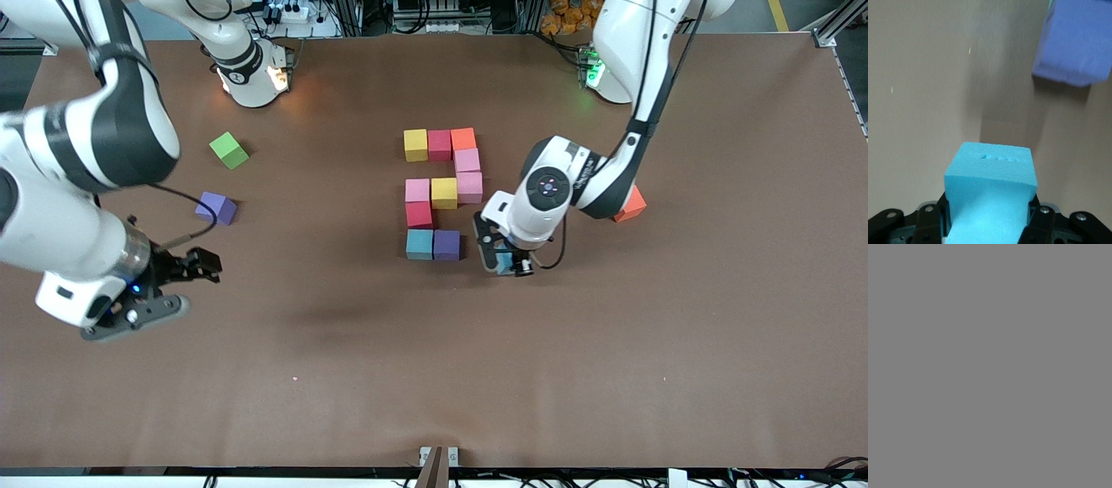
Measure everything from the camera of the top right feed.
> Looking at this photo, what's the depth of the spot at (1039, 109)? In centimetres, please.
Approximately 21.9 centimetres.
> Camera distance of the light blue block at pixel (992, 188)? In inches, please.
Roughly 4.6 inches.
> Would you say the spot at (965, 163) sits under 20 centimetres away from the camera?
yes
